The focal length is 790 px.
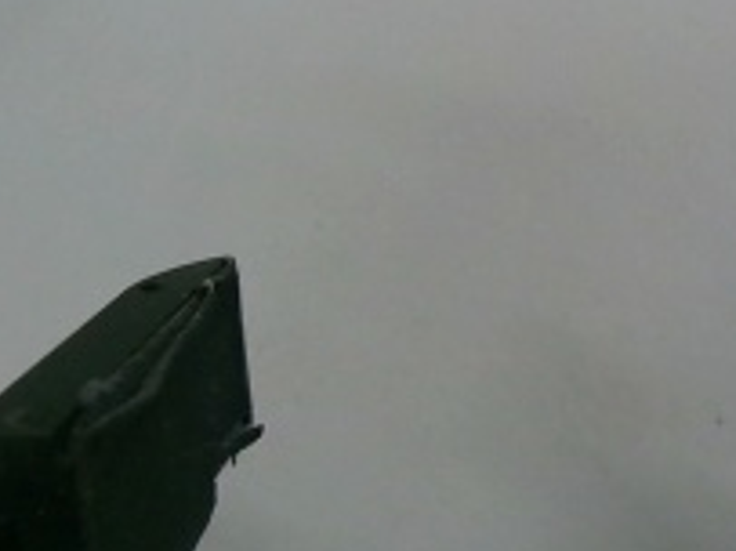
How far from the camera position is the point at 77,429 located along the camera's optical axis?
0.07 m

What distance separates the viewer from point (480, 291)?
0.526 ft

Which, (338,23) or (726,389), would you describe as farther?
(338,23)

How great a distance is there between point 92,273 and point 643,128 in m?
0.12

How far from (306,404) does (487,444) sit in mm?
35

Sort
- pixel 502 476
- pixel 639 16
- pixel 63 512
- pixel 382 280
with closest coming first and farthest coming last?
pixel 63 512 < pixel 502 476 < pixel 382 280 < pixel 639 16

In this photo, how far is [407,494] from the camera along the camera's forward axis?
14.3 cm

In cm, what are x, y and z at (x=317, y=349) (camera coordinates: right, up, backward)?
(-0.9, -1.5, -15.9)

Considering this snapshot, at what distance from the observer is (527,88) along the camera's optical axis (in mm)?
186

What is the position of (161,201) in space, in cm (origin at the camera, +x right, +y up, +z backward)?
(-4.4, 1.7, -18.4)

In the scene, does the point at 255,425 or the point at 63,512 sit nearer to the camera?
the point at 63,512

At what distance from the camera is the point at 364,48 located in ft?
0.66

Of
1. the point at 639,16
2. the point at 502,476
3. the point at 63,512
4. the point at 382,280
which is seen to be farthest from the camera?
the point at 639,16

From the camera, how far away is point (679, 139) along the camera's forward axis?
0.17 m

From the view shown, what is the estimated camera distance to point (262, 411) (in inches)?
6.10

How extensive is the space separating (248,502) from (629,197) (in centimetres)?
9.9

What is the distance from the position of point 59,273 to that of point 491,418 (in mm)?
96

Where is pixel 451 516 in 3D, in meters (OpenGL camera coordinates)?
(0.015, -0.042, -0.139)

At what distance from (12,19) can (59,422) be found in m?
0.19

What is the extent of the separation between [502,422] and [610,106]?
82 millimetres

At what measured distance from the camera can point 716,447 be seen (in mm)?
137

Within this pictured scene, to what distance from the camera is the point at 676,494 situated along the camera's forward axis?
13.4 centimetres

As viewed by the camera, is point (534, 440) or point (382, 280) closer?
point (534, 440)
